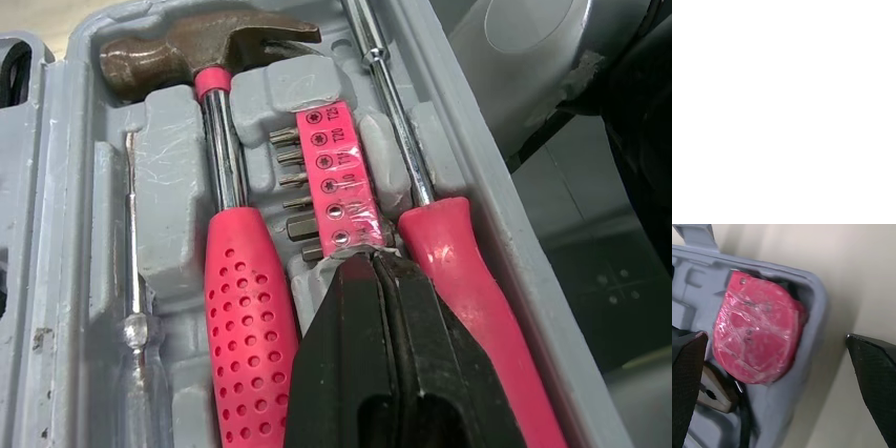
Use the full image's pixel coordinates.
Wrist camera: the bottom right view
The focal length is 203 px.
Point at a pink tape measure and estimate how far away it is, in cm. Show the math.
Position in the image: (757, 333)
Edges: (740, 381), (774, 282)
Apparent size = √((774 - 740)² + (381 - 282)²) = 105 px
Actual size ≈ 5.6 cm
Depth = focal length · actual size / apparent size = 203 · 5.6 / 105 = 10.8 cm
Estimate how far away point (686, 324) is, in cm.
15.9
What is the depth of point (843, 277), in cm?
10.2
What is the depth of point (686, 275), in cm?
16.8
